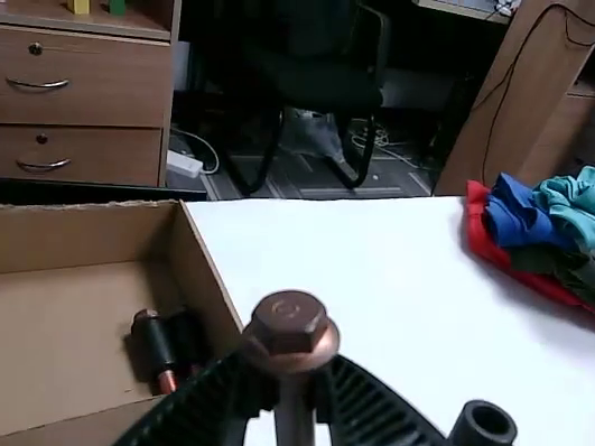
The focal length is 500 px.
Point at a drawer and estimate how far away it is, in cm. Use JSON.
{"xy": [20, 75], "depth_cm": 96.8}
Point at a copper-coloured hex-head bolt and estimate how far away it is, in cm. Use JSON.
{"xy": [289, 335], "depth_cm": 11.7}
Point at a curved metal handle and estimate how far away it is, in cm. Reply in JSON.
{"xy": [38, 168], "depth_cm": 111.0}
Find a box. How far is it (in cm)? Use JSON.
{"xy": [53, 280], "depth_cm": 34.1}
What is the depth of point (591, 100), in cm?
177.5
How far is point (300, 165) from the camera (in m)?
2.092
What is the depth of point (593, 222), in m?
0.429
